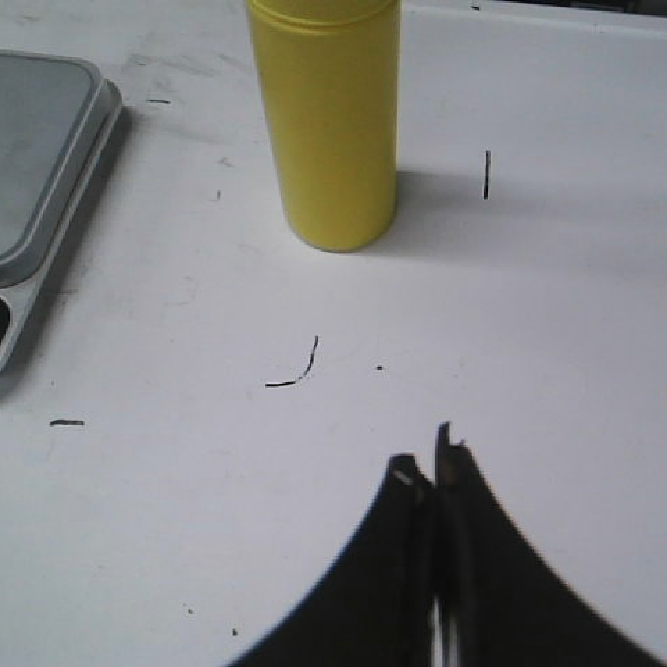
What vertical offset, in the gripper frame, lies between the cup near (327, 54) and the gripper's approach axis (cm)?
Answer:
7 up
How far to the side of the end effector does the cup near (327, 54) lie (cm)?
Answer:
4 to the left
Tell me the distance from the camera to the cup near (327, 54). [cm]
Answer:
27
